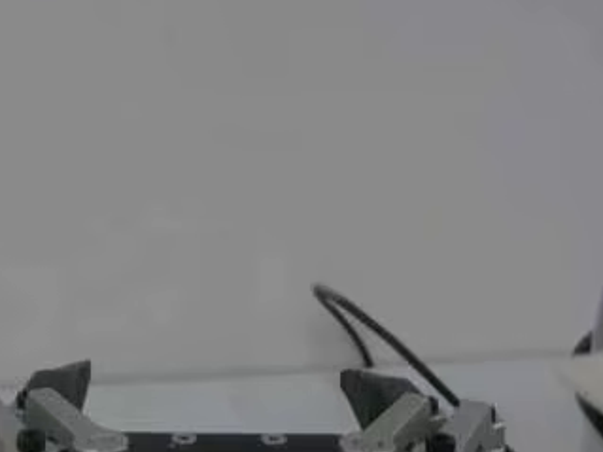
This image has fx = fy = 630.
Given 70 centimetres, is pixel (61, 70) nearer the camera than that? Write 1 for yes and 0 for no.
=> 1
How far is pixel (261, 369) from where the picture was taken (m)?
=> 0.547
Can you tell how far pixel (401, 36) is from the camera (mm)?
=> 509
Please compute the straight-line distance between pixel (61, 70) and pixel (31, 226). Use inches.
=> 4.6
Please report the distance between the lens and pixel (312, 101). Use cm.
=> 49.8
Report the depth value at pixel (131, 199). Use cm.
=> 46.9
